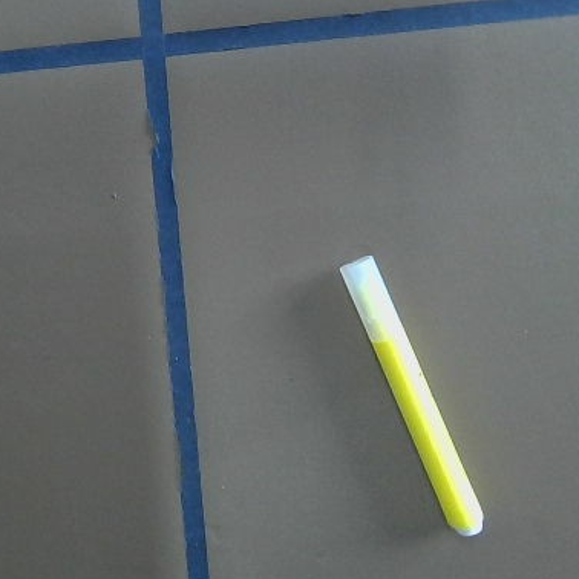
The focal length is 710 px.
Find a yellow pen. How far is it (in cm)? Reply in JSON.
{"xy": [412, 395], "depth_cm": 31.6}
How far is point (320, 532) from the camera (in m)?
0.332
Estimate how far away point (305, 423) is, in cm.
32.8
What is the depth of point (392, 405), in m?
0.324
